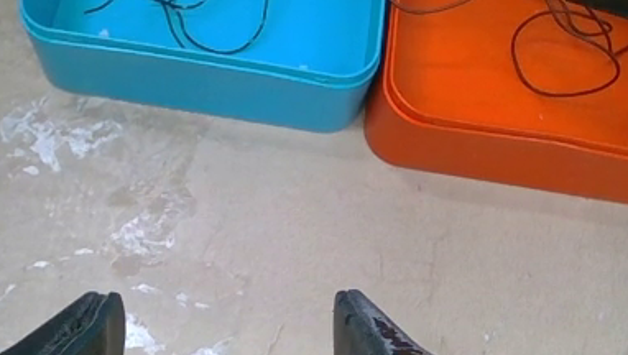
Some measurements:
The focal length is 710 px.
Question: Find the depth of the spot at pixel x=133, y=304.
[A] 20.1cm
[B] 35.2cm
Answer: B

Question: How far back from the spot at pixel x=385, y=94 is the spot at pixel x=400, y=66 along the optical axis?
[A] 4.5cm
[B] 6.5cm
[C] 9.5cm
Answer: B

Question: What's the range from the camera to the spot at pixel x=99, y=7?
[A] 38.5cm
[B] 74.5cm
Answer: A

Question: If I'm looking through this camera, how far away is the spot at pixel x=304, y=114?
[A] 83.6cm
[B] 38.1cm
[C] 183.1cm
Answer: B

Question: How far are the spot at pixel x=133, y=304 and the spot at pixel x=400, y=66 from each other?
[A] 20.3cm
[B] 32.8cm
Answer: A

Question: At what distance from the camera does the spot at pixel x=365, y=125 appear?
[A] 20.9cm
[B] 40.0cm
Answer: B

Question: What's the z-distance of the spot at pixel x=563, y=107 from the camera?
[A] 42.2cm
[B] 10.0cm
[C] 20.5cm
Answer: A

Question: distance from the spot at pixel x=99, y=7 to the spot at pixel x=563, y=107?
[A] 27.1cm
[B] 57.3cm
[C] 18.7cm
[D] 39.4cm
Answer: A

